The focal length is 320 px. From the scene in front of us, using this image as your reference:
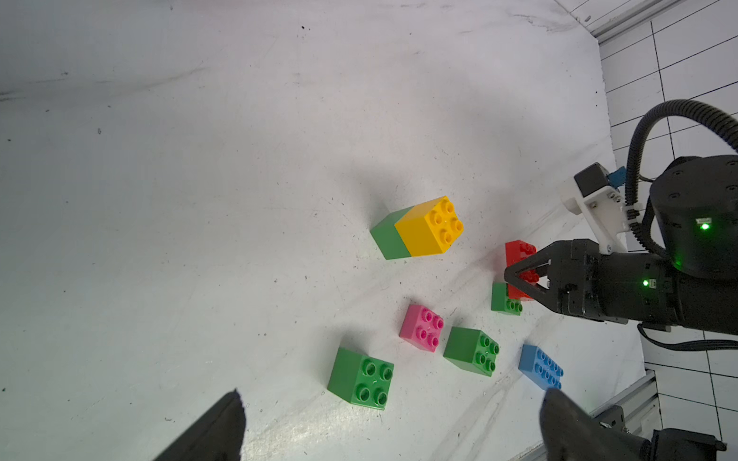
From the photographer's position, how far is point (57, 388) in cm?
17.6

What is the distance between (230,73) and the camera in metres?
0.246

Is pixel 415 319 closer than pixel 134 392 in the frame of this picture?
No

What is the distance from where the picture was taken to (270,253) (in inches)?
9.69

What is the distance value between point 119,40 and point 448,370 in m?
0.373

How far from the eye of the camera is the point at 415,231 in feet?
0.820

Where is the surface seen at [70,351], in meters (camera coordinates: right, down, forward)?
(-0.163, 0.062, 0.180)

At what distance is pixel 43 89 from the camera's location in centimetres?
18.7

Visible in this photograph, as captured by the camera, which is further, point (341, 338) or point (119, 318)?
point (341, 338)

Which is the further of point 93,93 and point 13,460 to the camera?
point 93,93

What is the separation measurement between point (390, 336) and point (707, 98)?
2.536 feet

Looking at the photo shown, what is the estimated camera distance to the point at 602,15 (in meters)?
0.688

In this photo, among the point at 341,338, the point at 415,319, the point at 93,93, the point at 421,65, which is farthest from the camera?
the point at 421,65

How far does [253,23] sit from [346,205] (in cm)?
15.9

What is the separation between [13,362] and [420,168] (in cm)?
32.3

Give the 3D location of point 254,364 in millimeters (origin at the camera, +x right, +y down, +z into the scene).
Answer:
(-81, 89, 231)

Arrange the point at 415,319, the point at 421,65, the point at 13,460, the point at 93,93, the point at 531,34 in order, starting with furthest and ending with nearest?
the point at 531,34 > the point at 421,65 > the point at 415,319 > the point at 93,93 > the point at 13,460

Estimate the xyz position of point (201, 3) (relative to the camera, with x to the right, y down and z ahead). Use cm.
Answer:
(-12.6, -16.0, 24.0)

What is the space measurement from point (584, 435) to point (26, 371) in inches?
9.69

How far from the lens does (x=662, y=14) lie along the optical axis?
651 millimetres

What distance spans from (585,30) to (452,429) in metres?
0.806

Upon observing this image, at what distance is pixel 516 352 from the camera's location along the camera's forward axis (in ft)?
1.317

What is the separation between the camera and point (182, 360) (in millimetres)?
208
